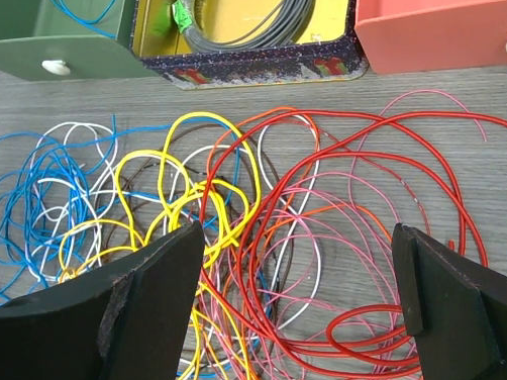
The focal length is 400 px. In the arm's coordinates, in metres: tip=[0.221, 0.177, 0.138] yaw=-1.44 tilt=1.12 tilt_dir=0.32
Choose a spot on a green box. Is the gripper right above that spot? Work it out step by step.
Green box: at (17, 3)
Spot straight below the gripper: (368, 254)
Offset right in the picture ≈ -0.338 m
Offset up in the picture ≈ 0.247 m
Picture right, in the arm's axes = (cos(yaw), sin(yaw)) = (cos(-1.44), sin(-1.44)) = (0.130, -0.991)
Picture up, in the arm's axes = (-sin(yaw), cos(yaw)) = (0.991, 0.130)
Move = offset right × picture right + offset up × picture up = -0.338 × (0.130, -0.991) + 0.247 × (0.991, 0.130) = (0.201, 0.367) m
New position = tip + move = (0.221, 0.177) + (0.201, 0.367) = (0.422, 0.544) m
Distance to move = √(0.201² + 0.367²) = 0.418 m
Lined up (within 0.02 m)? 0.418 ≥ 0.02, so no
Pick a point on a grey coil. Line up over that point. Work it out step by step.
Grey coil: at (298, 2)
Spot straight below the gripper: (368, 254)
Offset right in the picture ≈ -0.044 m
Offset up in the picture ≈ 0.186 m
Picture right, in the arm's axes = (cos(yaw), sin(yaw)) = (cos(-1.44), sin(-1.44)) = (0.130, -0.991)
Picture up, in the arm's axes = (-sin(yaw), cos(yaw)) = (0.991, 0.130)
Move = offset right × picture right + offset up × picture up = -0.044 × (0.130, -0.991) + 0.186 × (0.991, 0.130) = (0.179, 0.068) m
New position = tip + move = (0.221, 0.177) + (0.179, 0.068) = (0.400, 0.245) m
Distance to move = √(0.179² + 0.068²) = 0.191 m
Lined up to begin with (within 0.02 m)? 0.191 ≥ 0.02, so no
